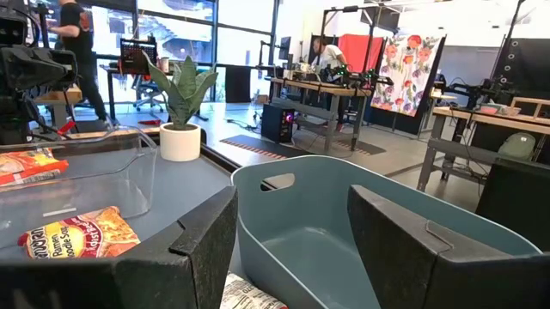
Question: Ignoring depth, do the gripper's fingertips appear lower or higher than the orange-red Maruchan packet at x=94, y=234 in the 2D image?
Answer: higher

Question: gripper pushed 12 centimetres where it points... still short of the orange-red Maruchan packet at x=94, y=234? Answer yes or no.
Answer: yes

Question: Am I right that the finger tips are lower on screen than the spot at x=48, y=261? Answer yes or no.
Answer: no

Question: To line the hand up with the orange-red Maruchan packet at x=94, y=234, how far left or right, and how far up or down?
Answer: left by 20.3 centimetres / down by 13.3 centimetres

